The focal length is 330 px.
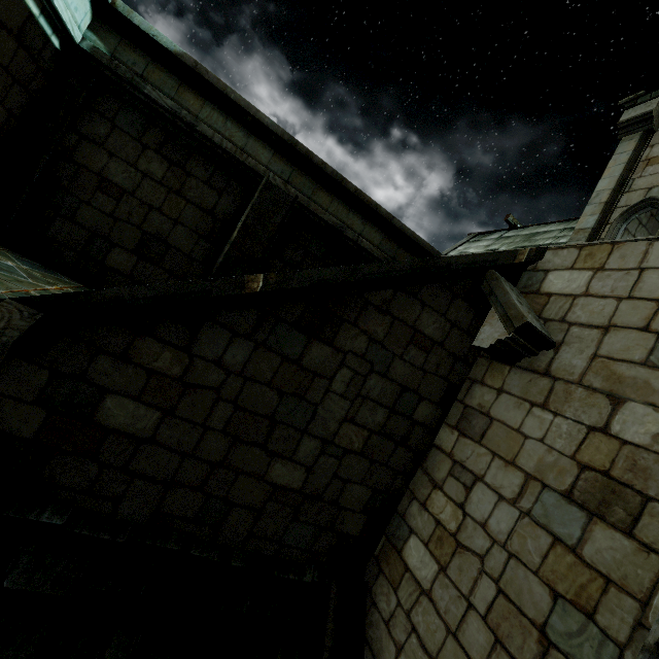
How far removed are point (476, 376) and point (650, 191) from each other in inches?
210

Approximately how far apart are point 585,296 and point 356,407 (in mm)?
3006

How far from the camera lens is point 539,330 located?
3.75 metres

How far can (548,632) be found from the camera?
2.76 meters

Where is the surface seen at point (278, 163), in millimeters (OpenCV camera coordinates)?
(-877, -2861, 5668)

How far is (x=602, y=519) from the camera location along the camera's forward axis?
280 cm

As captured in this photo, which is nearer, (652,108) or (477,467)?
(477,467)

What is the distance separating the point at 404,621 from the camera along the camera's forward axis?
383 centimetres

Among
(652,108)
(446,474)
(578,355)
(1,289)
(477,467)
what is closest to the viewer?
(1,289)

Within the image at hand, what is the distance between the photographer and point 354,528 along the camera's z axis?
176 inches

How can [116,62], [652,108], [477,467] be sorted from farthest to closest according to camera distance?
1. [652,108]
2. [116,62]
3. [477,467]

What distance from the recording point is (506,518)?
345cm

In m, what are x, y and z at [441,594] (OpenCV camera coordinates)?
(1.23, 2.92, 3.63)

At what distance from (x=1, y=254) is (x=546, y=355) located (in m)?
7.05

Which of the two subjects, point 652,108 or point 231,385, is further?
point 652,108

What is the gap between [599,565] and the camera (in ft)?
8.84

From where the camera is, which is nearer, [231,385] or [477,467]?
[231,385]

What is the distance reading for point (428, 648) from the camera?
347 centimetres

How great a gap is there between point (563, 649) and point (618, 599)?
607mm

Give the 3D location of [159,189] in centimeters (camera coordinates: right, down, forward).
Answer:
(-276, -226, 534)

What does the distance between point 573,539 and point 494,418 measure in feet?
4.57

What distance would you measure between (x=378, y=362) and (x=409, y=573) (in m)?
2.60

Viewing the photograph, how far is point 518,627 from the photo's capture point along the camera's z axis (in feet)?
9.63
